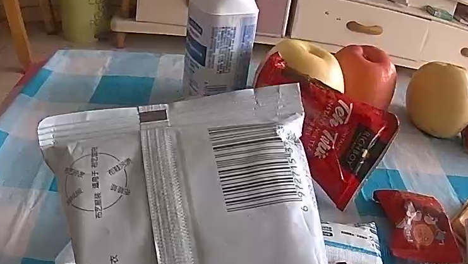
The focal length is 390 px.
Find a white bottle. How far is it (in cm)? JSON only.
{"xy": [223, 6], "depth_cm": 27.5}
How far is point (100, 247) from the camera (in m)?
0.106
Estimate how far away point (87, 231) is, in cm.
10.8
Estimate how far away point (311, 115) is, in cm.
27.4
